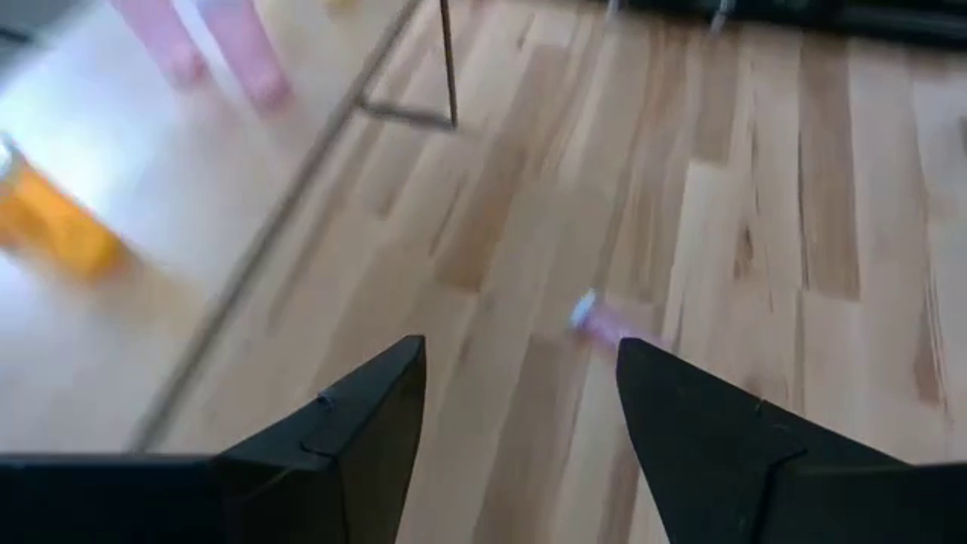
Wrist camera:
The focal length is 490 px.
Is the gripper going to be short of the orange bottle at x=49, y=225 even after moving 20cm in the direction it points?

No

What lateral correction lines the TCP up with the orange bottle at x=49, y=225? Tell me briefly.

To be in line with the orange bottle at x=49, y=225, the fingertips should slide 19cm left.

